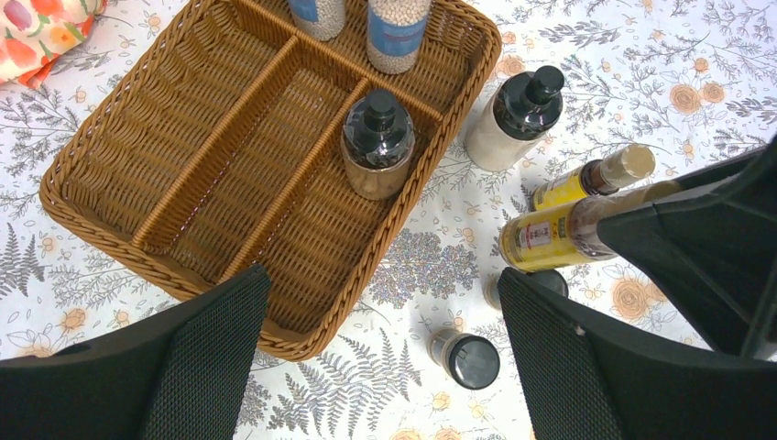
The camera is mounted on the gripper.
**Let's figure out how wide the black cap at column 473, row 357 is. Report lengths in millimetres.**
40 mm

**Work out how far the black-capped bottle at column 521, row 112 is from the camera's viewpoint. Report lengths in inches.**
13.2 in

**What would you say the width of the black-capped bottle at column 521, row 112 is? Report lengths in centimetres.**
5.9 cm

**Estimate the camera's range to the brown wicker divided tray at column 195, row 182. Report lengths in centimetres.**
37.5 cm

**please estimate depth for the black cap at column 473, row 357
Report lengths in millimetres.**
305 mm

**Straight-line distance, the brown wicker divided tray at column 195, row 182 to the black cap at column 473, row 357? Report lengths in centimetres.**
29.7 cm

